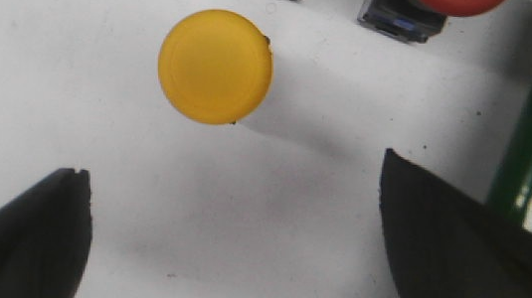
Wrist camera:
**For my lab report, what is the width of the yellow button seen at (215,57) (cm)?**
3.7 centimeters

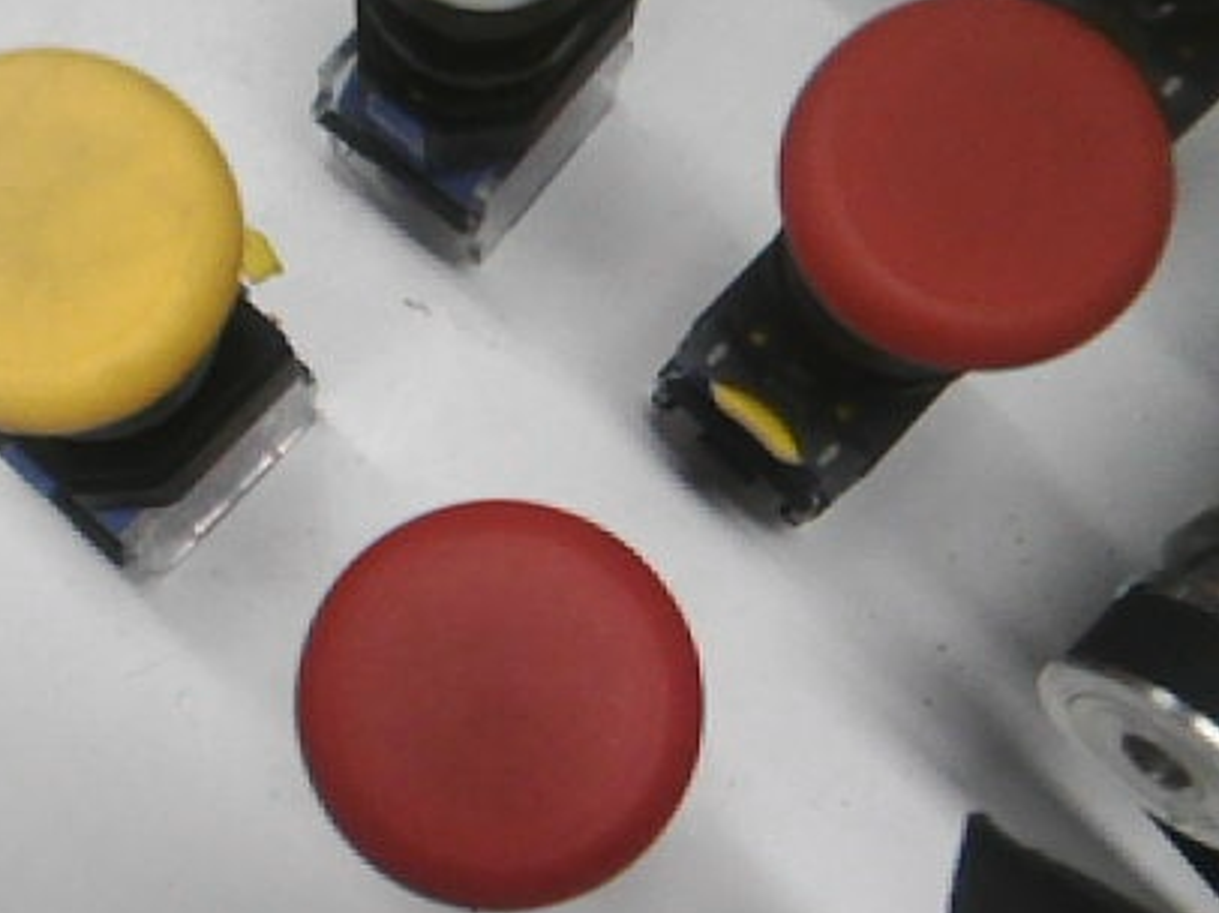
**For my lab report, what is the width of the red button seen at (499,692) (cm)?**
3.8 centimeters

